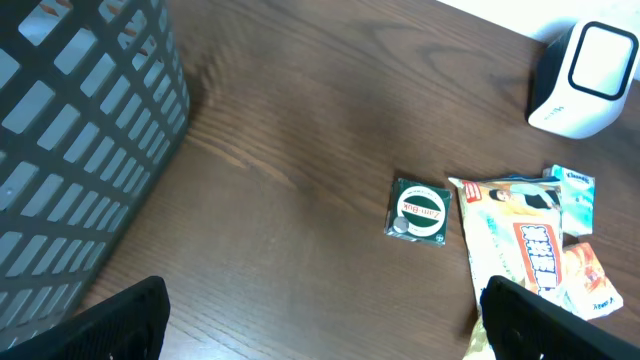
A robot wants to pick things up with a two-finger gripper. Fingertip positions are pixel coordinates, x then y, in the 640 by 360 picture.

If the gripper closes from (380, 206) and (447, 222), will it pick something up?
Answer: Yes

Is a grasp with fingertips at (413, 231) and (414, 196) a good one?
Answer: No

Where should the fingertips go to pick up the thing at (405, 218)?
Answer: [[411, 252], [416, 178]]

